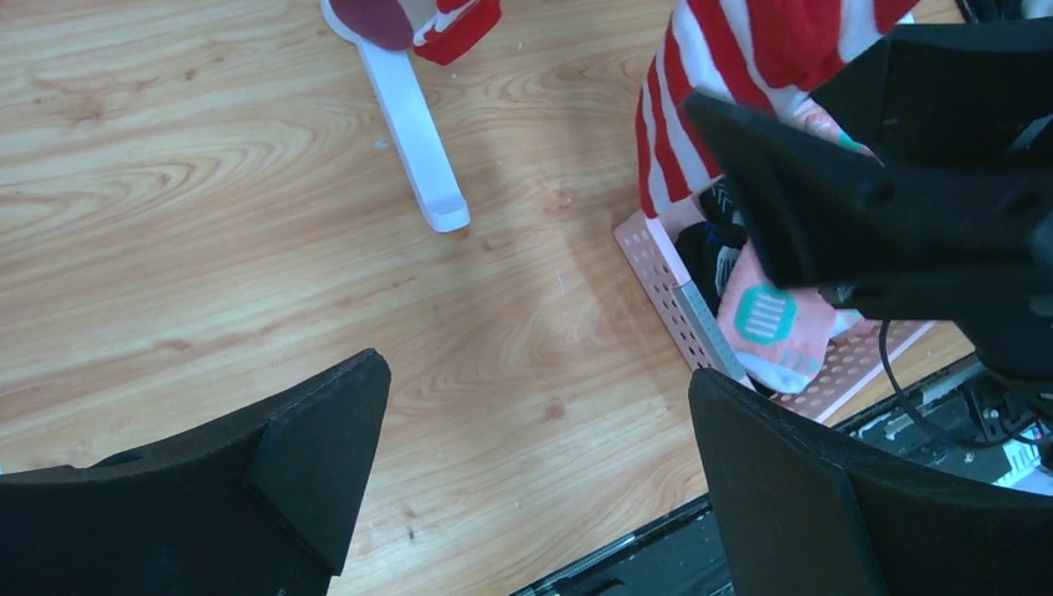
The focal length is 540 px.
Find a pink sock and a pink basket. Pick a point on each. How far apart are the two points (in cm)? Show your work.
Pink sock: pixel (776, 323), depth ≈ 43.3 cm
Pink basket: pixel (645, 235), depth ≈ 40.1 cm
Gap in the image plane ≈ 13.2 cm
Depth gap = 43.3 − 40.1 = 3.2 cm
Distance = √(gap in the image plane² + depth gap²) = √(13.2² + 3.2²) = 13.6 cm
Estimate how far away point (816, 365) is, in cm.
42.9
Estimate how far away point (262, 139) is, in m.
0.384
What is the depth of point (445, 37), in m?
0.285
